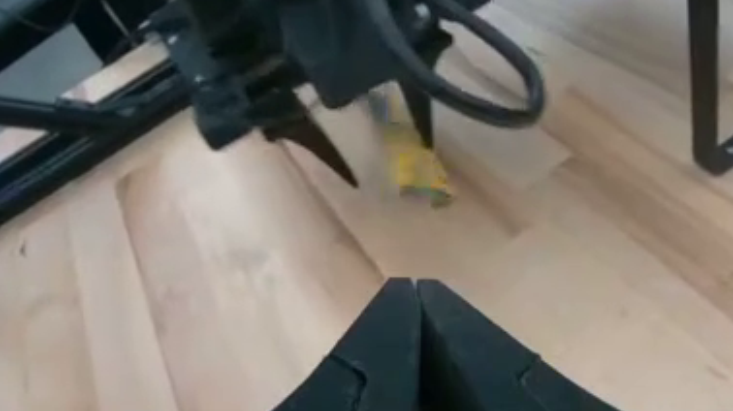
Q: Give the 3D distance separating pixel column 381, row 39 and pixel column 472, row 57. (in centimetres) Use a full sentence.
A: The segment joining pixel column 381, row 39 and pixel column 472, row 57 has a length of 21.4 cm.
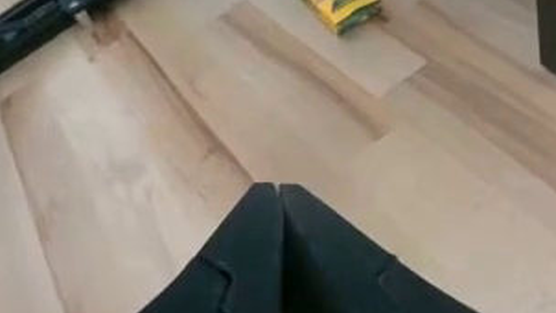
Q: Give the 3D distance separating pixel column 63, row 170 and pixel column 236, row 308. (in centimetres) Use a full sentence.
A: The segment joining pixel column 63, row 170 and pixel column 236, row 308 has a length of 40.2 cm.
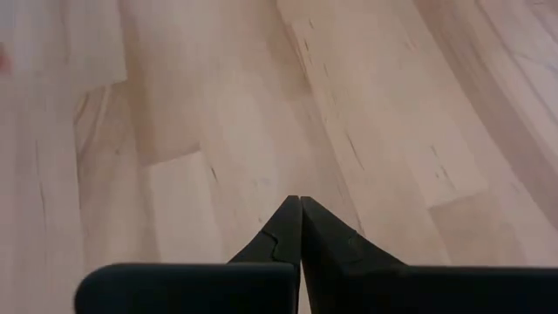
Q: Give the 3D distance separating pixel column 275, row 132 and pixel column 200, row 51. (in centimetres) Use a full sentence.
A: The segment joining pixel column 275, row 132 and pixel column 200, row 51 has a length of 9.8 cm.
